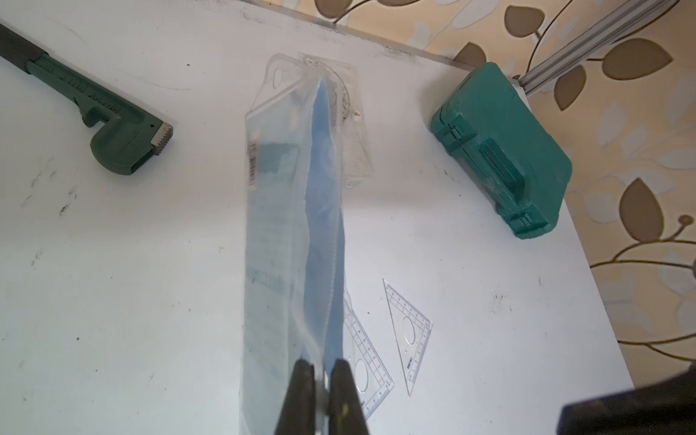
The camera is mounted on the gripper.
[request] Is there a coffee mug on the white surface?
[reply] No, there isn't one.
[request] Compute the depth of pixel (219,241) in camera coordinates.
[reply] 28.4 cm
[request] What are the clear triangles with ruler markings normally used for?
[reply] They are used for drawing straight lines and angles and for measuring lengths.
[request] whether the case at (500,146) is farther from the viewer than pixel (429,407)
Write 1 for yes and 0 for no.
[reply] 1
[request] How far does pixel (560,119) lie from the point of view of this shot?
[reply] 71.5 cm
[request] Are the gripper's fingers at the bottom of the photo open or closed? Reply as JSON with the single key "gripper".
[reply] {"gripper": "closed"}
